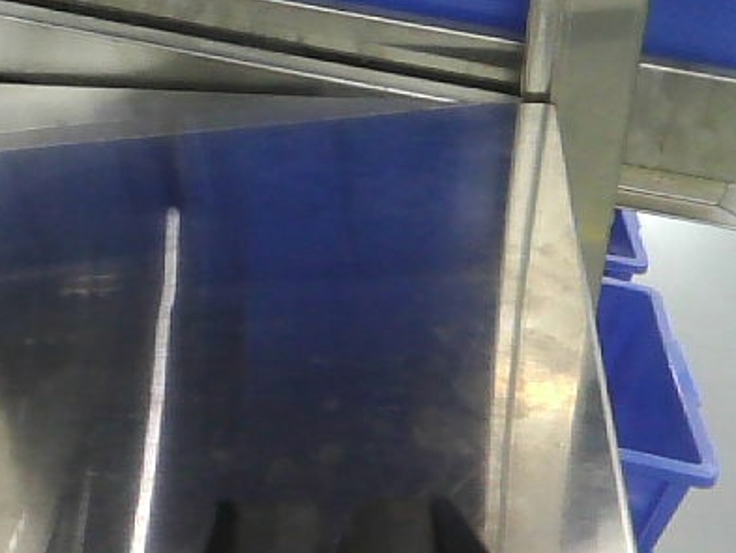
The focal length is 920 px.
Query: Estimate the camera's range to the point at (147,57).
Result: 595 millimeters.
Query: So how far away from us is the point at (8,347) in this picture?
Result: 335 millimeters.
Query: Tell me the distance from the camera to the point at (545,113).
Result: 556 millimeters.
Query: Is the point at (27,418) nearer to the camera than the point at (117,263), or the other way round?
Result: The point at (27,418).
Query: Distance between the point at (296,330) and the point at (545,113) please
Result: 268 millimeters.
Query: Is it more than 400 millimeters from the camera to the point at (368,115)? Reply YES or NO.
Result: YES.
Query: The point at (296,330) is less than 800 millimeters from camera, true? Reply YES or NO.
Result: YES.
